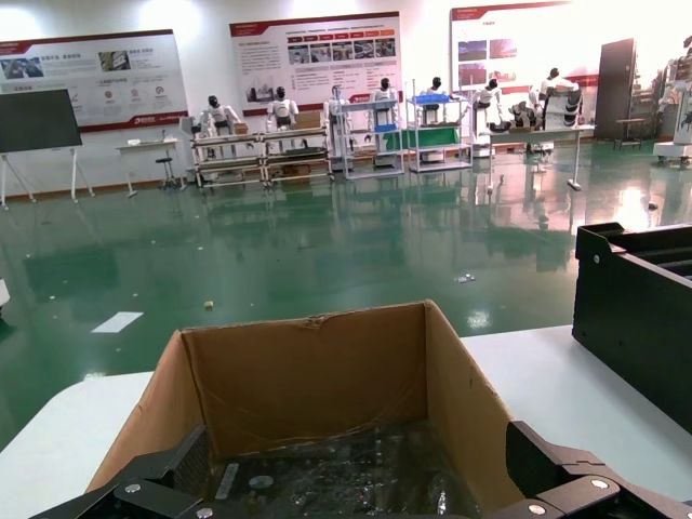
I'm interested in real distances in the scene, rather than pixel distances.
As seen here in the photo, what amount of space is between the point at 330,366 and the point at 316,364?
0.045 feet

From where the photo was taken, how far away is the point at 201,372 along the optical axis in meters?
0.404

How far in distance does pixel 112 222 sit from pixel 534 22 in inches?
260.76

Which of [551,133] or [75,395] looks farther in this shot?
[551,133]

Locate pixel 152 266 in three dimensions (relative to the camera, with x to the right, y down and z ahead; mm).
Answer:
(-1644, 78, 3656)

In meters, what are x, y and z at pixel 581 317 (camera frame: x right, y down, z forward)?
(0.324, 0.082, 0.574)

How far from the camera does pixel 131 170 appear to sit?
21.010 ft

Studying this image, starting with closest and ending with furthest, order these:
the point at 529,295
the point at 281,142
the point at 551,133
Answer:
the point at 529,295 < the point at 551,133 < the point at 281,142

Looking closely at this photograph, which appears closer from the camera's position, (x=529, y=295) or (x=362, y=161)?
(x=529, y=295)

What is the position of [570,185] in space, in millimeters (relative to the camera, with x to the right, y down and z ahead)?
(2601, -825, 4827)

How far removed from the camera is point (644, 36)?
5.845 meters

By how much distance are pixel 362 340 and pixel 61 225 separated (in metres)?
5.987

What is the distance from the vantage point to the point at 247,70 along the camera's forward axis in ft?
21.535

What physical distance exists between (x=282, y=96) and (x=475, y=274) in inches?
196.31

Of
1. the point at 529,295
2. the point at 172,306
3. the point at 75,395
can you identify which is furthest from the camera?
the point at 172,306

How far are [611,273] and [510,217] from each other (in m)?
3.815

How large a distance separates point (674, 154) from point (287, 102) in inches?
207.88

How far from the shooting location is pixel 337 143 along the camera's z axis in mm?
6623

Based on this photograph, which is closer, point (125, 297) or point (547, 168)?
point (125, 297)

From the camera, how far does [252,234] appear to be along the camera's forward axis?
4.303m

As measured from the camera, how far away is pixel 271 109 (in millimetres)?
6720

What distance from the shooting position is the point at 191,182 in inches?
258.45

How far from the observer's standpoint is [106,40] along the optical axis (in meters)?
5.899
